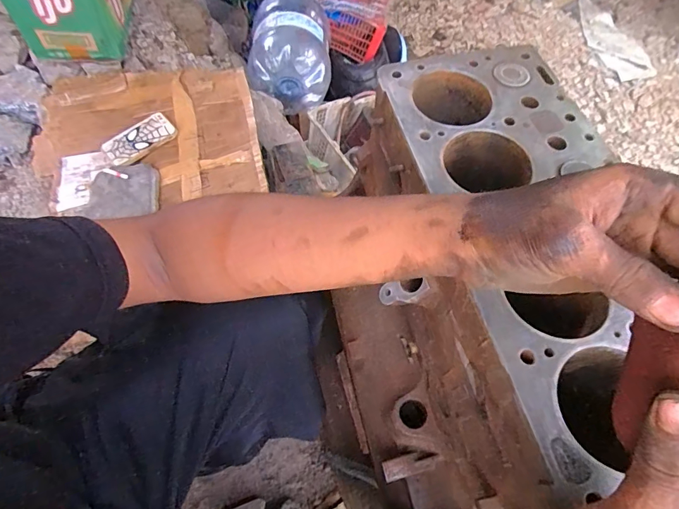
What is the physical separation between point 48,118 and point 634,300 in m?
1.072

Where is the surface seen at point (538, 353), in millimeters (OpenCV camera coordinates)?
(139, 69, 283)

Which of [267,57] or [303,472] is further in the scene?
[267,57]

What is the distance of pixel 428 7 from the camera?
7.572 feet

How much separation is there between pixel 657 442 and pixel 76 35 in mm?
1165

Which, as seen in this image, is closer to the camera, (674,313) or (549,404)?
(674,313)

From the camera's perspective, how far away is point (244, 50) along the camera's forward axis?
141.5 centimetres

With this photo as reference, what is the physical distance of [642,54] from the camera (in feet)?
7.198

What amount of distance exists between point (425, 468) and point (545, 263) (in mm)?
371

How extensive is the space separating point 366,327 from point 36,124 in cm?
87.9

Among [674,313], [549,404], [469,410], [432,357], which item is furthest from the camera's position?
[432,357]

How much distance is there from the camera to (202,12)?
119.3cm

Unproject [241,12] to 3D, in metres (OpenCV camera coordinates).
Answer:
(-0.358, -0.886, 1.476)

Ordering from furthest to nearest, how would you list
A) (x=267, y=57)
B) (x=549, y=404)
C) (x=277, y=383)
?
1. (x=267, y=57)
2. (x=277, y=383)
3. (x=549, y=404)

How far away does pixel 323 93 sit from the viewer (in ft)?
3.967

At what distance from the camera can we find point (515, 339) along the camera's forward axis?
288mm

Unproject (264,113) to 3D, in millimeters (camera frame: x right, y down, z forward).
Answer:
(-201, -378, 1083)

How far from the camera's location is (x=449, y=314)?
0.358m

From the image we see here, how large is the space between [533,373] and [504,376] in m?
0.019

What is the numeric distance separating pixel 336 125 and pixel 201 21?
1.664ft

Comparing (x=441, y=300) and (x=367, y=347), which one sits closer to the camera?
(x=441, y=300)

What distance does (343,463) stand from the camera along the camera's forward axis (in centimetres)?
66.0

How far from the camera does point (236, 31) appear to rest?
140.2cm
